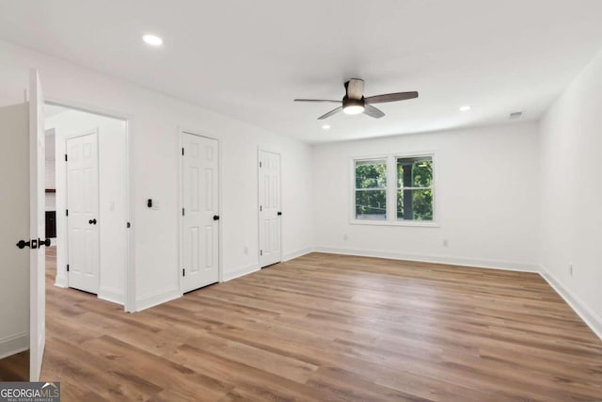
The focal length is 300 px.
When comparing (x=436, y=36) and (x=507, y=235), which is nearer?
(x=436, y=36)

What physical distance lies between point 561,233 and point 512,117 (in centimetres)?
199

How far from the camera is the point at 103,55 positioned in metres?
2.71

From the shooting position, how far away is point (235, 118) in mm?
4828

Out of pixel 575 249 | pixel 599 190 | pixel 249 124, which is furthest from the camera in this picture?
pixel 249 124

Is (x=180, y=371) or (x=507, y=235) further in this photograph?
(x=507, y=235)

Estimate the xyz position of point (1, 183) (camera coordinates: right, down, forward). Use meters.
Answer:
(-2.48, -0.15, 2.50)

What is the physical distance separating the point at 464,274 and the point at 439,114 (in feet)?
8.60

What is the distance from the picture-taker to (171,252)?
3838mm

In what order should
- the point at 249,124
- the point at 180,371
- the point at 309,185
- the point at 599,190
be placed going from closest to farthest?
1. the point at 180,371
2. the point at 599,190
3. the point at 249,124
4. the point at 309,185

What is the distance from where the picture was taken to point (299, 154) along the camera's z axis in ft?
22.1

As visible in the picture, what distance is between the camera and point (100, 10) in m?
2.07

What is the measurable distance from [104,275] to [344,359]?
319 cm

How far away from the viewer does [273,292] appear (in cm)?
410

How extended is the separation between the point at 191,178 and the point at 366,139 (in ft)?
13.0

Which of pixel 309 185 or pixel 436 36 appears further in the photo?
pixel 309 185

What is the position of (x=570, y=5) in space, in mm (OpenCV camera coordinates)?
(1810, -1314, 2029)

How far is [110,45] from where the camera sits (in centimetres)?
255

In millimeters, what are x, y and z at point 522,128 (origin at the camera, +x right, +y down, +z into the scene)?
(3824, -1250, 5215)

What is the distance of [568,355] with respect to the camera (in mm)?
2361

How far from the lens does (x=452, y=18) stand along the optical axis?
7.16 ft

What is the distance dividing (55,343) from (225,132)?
10.6ft

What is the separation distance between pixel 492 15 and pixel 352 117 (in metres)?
2.64
